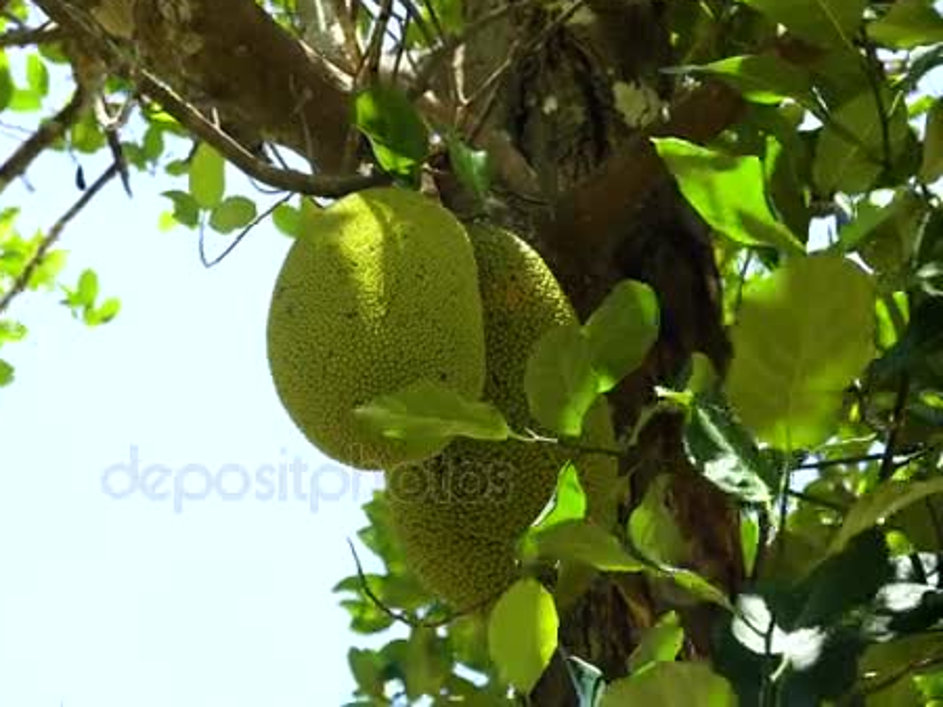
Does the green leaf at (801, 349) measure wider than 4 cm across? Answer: Yes
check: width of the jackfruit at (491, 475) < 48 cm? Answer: Yes
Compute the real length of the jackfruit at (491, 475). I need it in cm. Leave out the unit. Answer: 35
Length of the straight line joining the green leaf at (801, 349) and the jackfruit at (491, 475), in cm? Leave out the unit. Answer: 68
